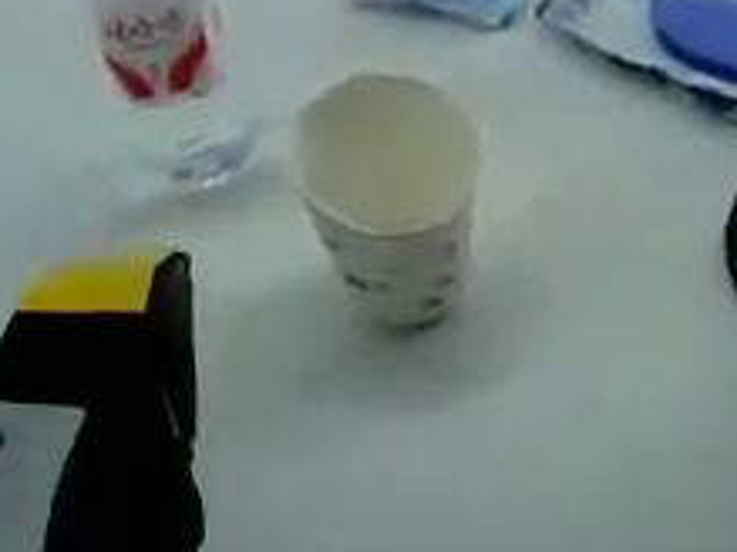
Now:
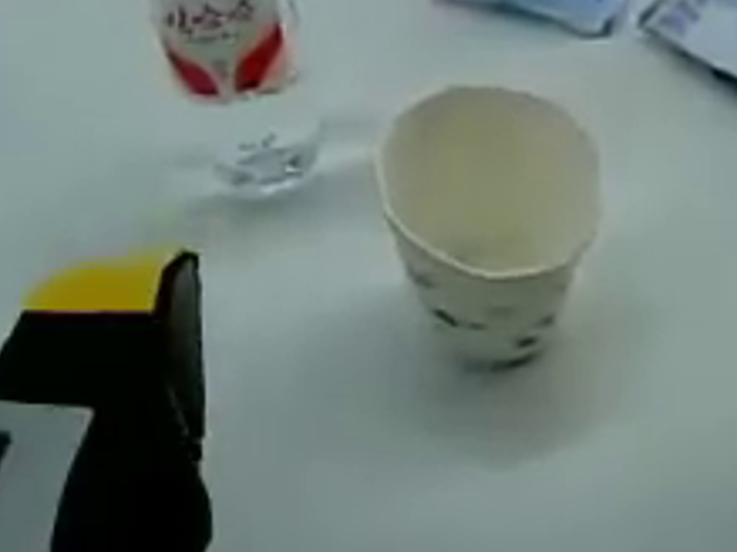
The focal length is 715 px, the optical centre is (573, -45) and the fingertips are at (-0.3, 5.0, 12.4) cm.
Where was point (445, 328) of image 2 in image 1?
[360, 294]
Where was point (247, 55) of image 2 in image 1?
[177, 60]
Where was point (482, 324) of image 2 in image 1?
[387, 286]
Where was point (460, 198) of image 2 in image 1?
[359, 171]
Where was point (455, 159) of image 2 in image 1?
[355, 138]
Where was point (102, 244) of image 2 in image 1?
[69, 242]
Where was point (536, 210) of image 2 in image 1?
[429, 180]
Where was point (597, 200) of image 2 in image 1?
[477, 166]
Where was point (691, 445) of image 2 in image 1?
[588, 394]
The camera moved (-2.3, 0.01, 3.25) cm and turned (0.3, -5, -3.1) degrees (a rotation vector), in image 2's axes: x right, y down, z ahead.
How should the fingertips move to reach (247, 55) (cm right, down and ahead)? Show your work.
In image 1: (177, 60)
Lens distortion: too large to triangulate
Depth by eye ≈ 22.8 cm
Right of the camera ≈ -11.3 cm
Down from the camera ≈ 3.5 cm
From the fingertips = (right, down, depth) − fingertips = (-11.3, 3.5, 22.8) − (-0.3, 5.0, 12.4) = (-11.0, -1.5, 10.4) cm
Between the fingers? no
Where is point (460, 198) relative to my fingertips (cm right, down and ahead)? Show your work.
In image 1: (359, 171)
Lens distortion: too large to triangulate
Depth by eye ≈ 21.9 cm
Right of the camera ≈ -3.6 cm
Down from the camera ≈ 7.8 cm
From the fingertips = (right, down, depth) − fingertips = (-3.6, 7.8, 21.9) − (-0.3, 5.0, 12.4) = (-3.3, 2.8, 9.5) cm
Between the fingers? no
